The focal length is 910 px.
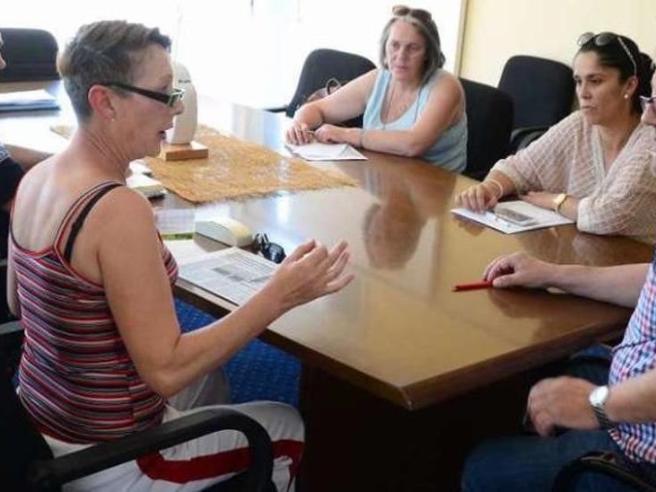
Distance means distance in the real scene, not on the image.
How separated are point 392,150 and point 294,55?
9.24 feet

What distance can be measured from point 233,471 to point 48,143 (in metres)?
1.51

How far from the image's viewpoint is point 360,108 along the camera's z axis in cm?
327

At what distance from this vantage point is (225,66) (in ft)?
17.6

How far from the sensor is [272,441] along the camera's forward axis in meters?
1.52

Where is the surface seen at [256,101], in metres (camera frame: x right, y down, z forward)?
(-0.44, -0.87, 5.55)

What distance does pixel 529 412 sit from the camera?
56.9 inches

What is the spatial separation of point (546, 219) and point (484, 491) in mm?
851

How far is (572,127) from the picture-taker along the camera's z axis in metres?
2.45

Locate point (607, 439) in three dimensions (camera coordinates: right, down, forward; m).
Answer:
(0.47, 0.33, 1.54)

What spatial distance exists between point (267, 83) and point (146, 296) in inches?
173

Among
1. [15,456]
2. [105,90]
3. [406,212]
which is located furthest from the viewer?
[406,212]

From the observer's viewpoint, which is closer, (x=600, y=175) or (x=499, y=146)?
(x=600, y=175)

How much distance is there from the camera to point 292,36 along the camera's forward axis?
5469mm

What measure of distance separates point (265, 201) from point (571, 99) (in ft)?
7.76

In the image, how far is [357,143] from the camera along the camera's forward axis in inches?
114

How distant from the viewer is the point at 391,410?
191cm

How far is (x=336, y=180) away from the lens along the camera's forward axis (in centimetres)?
244

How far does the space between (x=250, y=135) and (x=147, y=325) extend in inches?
66.9

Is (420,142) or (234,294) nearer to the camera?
(234,294)

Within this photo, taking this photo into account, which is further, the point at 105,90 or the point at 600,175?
the point at 600,175

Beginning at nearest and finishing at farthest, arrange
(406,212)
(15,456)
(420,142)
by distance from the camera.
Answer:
1. (15,456)
2. (406,212)
3. (420,142)

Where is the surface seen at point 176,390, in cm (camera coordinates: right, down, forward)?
(-22, 21, 133)
